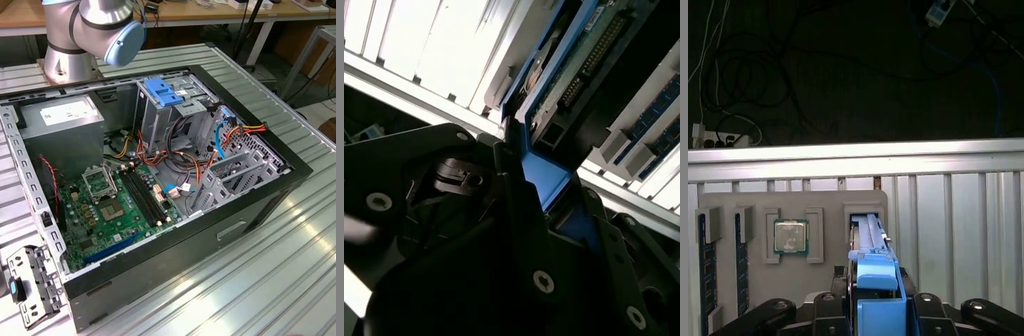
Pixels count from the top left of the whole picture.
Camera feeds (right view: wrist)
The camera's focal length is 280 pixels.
closest to lens, the grey holder tray seen at x=829, y=203 or the disk seen at x=870, y=241: The disk.
proximity winner the processor chip seen at x=791, y=236 vs pixel x=952, y=313: Pixel x=952, y=313.
distance from camera to pixel x=795, y=64: 1.151 metres.
the processor chip seen at x=791, y=236 → the grey holder tray seen at x=829, y=203 length: 0.053 metres.
